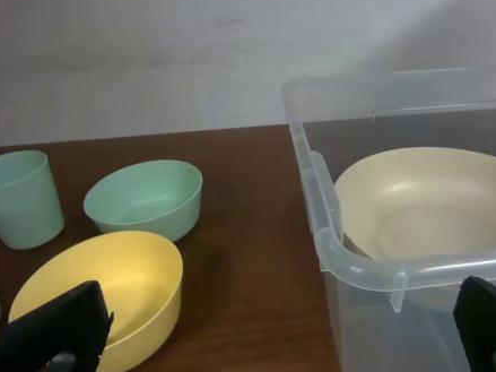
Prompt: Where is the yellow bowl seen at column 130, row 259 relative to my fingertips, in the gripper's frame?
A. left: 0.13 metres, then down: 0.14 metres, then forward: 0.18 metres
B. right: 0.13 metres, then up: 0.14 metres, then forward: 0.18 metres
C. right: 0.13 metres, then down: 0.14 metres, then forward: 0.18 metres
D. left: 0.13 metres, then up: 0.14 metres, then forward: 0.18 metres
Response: A

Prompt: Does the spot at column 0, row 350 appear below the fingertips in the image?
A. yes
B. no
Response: A

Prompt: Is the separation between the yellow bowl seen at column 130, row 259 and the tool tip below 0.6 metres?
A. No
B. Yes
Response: B

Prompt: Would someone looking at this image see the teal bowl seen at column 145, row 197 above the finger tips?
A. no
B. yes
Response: B

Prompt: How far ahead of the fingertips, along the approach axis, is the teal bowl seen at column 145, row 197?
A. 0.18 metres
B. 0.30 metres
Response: B

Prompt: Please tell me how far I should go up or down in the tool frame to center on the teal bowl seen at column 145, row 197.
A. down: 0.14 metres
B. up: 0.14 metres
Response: A

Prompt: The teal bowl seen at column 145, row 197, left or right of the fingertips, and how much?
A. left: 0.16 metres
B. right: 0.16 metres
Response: A

